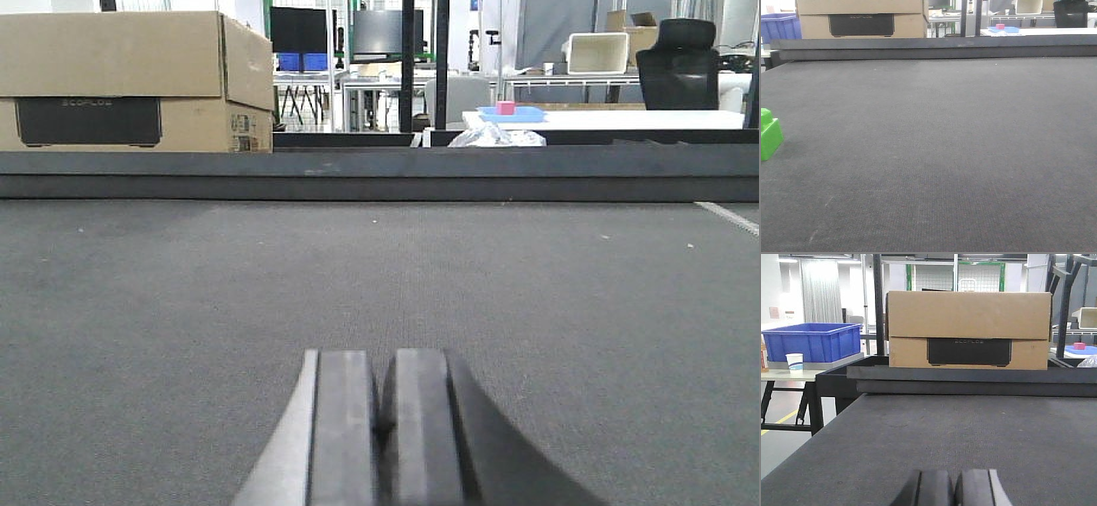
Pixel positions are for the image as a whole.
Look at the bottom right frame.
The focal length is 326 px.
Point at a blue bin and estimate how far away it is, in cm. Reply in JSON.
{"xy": [811, 340], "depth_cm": 146.4}
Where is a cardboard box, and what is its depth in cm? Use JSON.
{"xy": [969, 327], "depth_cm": 91.5}
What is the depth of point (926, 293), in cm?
92.7
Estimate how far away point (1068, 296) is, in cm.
164.4
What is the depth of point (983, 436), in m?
0.645
